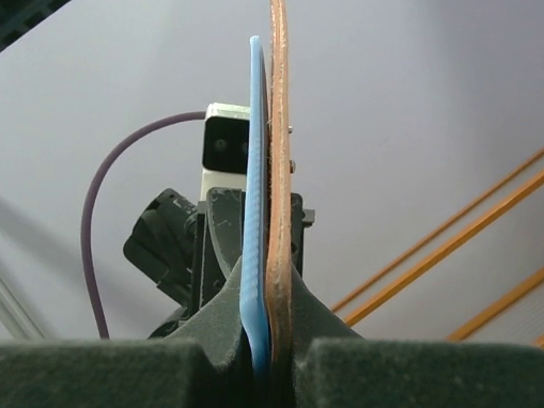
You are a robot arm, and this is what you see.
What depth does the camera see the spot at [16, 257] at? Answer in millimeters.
Somewhere near 660 millimetres.
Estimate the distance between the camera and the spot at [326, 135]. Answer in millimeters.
Approximately 658 millimetres.
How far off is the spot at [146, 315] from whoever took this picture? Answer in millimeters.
About 660 millimetres.
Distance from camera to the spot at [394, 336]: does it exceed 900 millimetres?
no
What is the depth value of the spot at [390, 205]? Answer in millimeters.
Depth: 657 millimetres.
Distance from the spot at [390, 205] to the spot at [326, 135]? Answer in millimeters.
Approximately 149 millimetres.
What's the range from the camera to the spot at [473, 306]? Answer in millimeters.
That's 624 millimetres.
